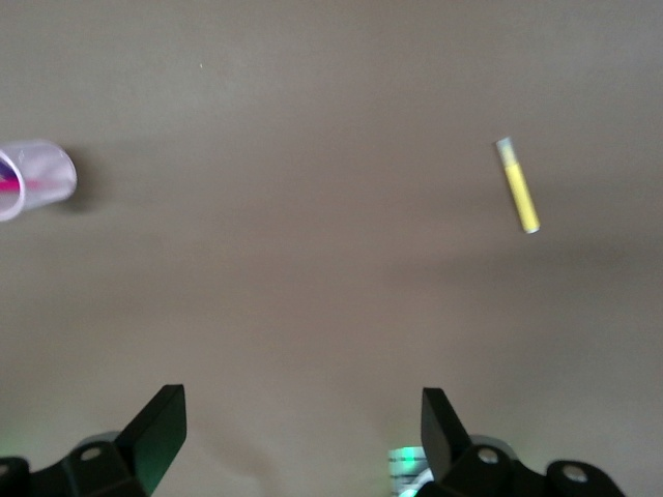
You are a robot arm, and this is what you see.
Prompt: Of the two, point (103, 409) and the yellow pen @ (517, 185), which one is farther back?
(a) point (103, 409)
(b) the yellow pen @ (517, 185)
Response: a

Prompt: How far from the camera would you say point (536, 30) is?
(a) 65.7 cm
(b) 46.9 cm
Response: b

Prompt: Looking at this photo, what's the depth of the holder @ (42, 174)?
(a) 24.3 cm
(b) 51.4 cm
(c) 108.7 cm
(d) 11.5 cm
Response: b

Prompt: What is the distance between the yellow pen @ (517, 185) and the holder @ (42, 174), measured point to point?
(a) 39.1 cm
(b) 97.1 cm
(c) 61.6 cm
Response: c

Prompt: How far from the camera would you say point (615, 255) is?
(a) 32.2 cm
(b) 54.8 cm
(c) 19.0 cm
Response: b

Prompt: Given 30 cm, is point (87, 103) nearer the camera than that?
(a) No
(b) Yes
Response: a

